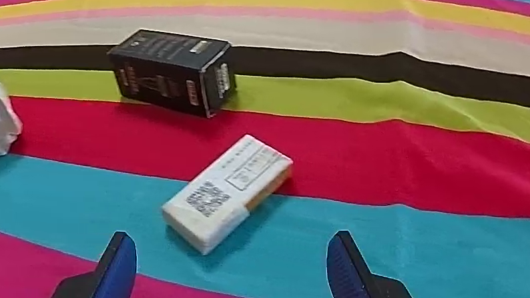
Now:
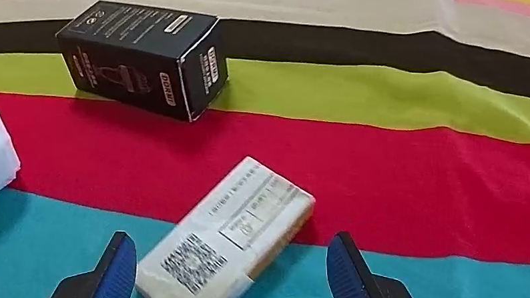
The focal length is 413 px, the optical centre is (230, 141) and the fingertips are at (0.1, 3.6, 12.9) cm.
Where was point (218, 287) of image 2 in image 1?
[224, 212]
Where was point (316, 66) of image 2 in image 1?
[305, 79]
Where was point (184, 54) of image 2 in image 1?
[205, 66]
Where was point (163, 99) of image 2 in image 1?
[188, 101]
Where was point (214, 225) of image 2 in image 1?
[222, 176]
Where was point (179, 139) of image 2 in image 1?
[199, 128]
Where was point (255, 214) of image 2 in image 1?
[251, 169]
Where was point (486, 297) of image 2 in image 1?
[423, 233]
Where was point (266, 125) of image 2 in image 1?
[263, 119]
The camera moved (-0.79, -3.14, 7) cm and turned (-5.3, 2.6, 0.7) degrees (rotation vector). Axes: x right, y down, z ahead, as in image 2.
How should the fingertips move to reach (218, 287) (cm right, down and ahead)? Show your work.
In image 1: (224, 212)
Lens distortion: small
Without the rotation = (224, 212) rotated by (5.3, -2.6, -0.7) degrees = (206, 173)
Disparity in y = 173 - 287 = -114 px
Pixels from centre = 173 - 141 = 32 px
Depth = (focal length × move down - pixels from centre × move ahead) / disparity = (413 × (-3.14) - 32 × 7) / (-114) = (-1296.82 - 224) / (-114) = -1520.82 / (-114) = 13.3 cm
Right of the camera ≈ -0.4 cm
Down from the camera ≈ 4.9 cm
From the fingertips = (right, down, depth) - fingertips = (-0.4, 4.9, 13.3) - (0.1, 3.6, 12.9) = (-0.5, 1.3, 0.4) cm
Between the fingers? maybe
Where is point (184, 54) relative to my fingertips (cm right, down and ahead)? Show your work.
In image 1: (205, 66)
Lens distortion: small
Without the rotation = (205, 66) rotated by (5.3, -2.6, -0.7) degrees = (184, 26)
Disparity in y = 26 - 54 = -28 px
Pixels from centre = 26 - 141 = -115 px
Depth = (focal length × move down - pixels from centre × move ahead) / disparity = (413 × (-3.14) - (-115) × 7) / (-28) = (-1296.82 - (-805)) / (-28) = -491.82 / (-28) = 17.6 cm
Right of the camera = (x - centre x) × depth / focal length = (184 - 230) × 17.6 / 413 = -2.0 cm
Down from the camera = (y - centre y) × depth / focal length = (54 - 141) × 17.6 / 413 = -3.7 cm
From the fingertips = (right, down, depth) - fingertips = (-2.0, -3.7, 17.6) - (0.1, 3.6, 12.9) = (-2.1, -7.3, 4.7) cm
Between the fingers? no
